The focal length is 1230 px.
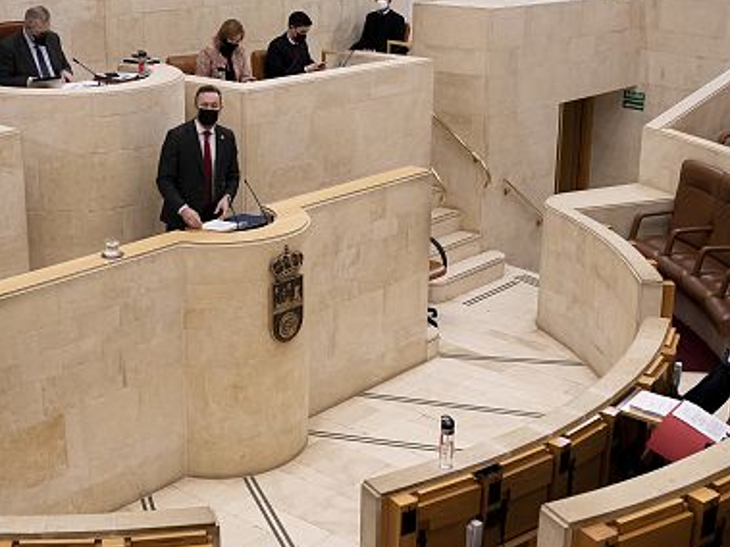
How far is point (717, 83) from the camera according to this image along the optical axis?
39.3 feet

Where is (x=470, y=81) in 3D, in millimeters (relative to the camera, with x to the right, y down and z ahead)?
(1078, -1953, 12521)

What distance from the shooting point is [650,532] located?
14.3ft

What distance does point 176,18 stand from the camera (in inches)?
473

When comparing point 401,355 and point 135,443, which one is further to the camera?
point 401,355

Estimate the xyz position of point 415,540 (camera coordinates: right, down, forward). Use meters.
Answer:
(0.21, 1.12, 5.19)

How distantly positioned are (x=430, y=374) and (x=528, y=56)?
4720mm

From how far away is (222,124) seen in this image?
9482 millimetres

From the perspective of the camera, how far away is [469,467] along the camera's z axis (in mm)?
5317

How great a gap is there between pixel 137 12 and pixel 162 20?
1.05ft

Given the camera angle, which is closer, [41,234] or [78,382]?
[78,382]

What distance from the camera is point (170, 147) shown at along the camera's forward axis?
27.1 ft

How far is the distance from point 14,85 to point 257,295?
8.48 feet

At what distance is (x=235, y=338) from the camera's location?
7708 millimetres

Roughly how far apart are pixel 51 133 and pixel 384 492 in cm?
436

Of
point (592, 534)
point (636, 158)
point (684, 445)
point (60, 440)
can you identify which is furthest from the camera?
point (636, 158)

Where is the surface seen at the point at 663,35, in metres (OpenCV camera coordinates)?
(3.61, -2.88, 14.91)

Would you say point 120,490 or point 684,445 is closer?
point 684,445

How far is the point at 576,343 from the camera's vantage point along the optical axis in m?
9.85

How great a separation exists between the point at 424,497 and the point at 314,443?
3269 millimetres

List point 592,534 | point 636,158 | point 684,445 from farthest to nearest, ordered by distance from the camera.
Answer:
1. point 636,158
2. point 684,445
3. point 592,534

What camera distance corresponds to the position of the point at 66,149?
8.47m

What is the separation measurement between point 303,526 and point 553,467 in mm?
2142
